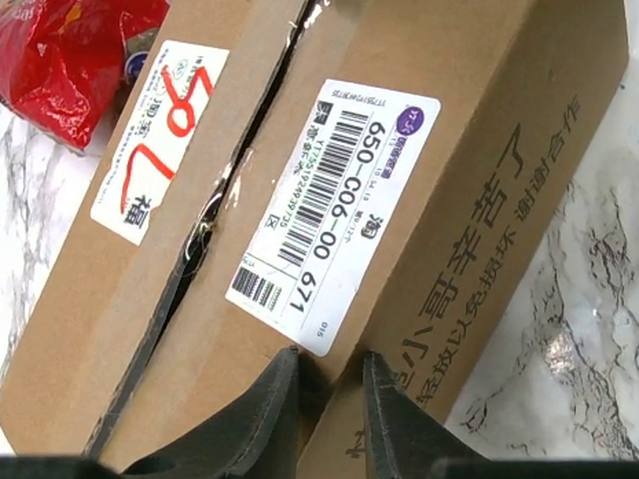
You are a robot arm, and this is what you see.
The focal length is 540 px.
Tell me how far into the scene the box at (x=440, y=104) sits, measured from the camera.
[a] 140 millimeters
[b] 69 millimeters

[a]

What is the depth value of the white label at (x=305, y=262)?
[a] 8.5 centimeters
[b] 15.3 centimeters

[b]

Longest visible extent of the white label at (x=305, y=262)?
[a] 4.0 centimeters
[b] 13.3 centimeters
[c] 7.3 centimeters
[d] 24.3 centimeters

[c]

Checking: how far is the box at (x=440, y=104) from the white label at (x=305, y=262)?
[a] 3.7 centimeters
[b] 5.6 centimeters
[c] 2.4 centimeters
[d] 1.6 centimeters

[b]

